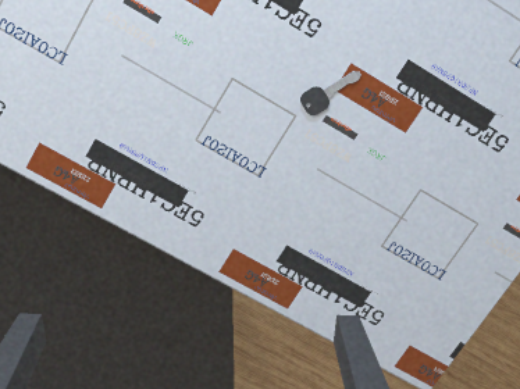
Query: The spot at pixel column 167, row 60: how do the jaws need to move on all three axes to get there?
Result: left: 3.5 cm, up: 0.6 cm, forward: 25.3 cm
Query: Along the tool's pointing axis, how far past the tip is the key?
Result: 24.6 cm
Query: Can you tell me the distance from the gripper's fingers to the spot at pixel column 512, row 125?
Result: 33.7 cm
Query: The gripper needs to line up with the key; what side-to-side move does that take?
Result: right: 8.0 cm
